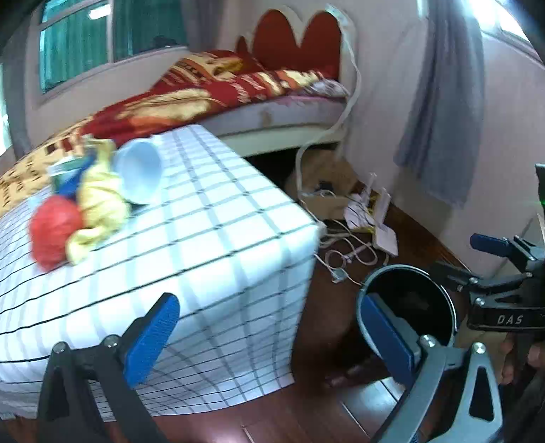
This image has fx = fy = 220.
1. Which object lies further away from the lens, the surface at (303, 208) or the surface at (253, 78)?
The surface at (303, 208)
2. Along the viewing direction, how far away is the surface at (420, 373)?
0.046 m
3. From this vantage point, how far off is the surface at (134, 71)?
1.265 m
